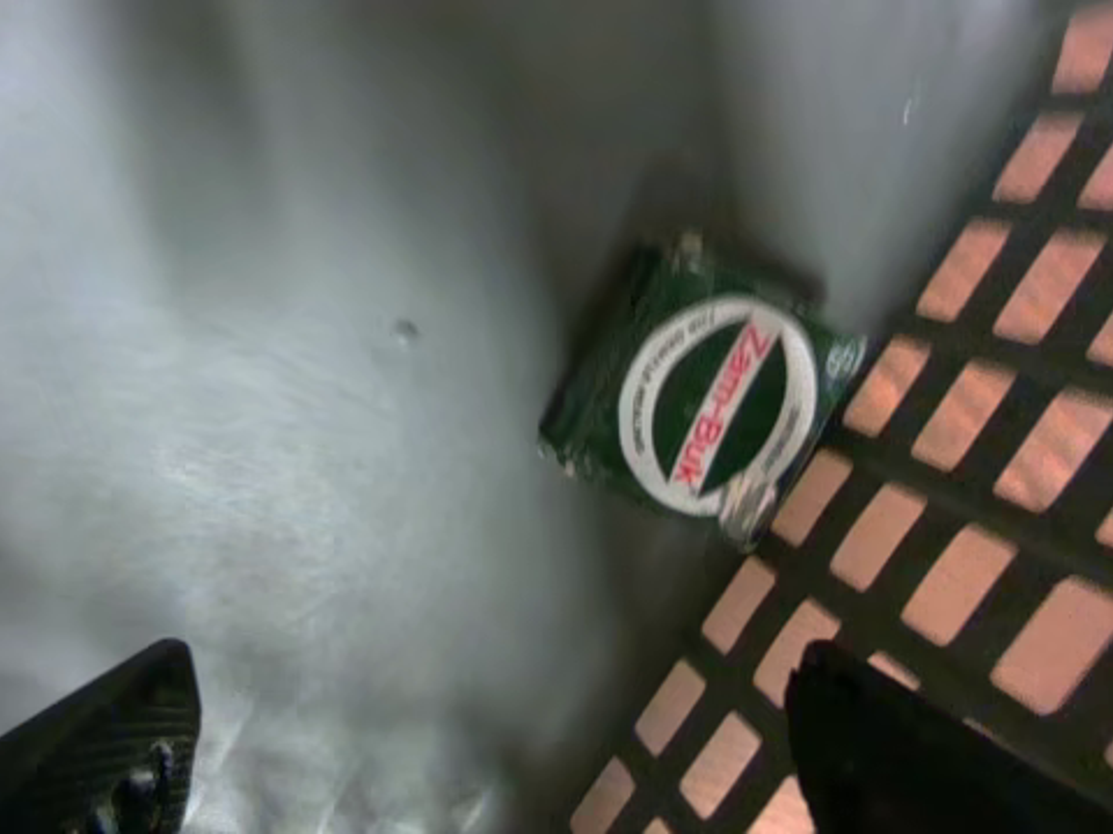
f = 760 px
Question: the teal packet, width
[centimeters] A rough figure will do. Answer in JSON.
Answer: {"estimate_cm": 6}

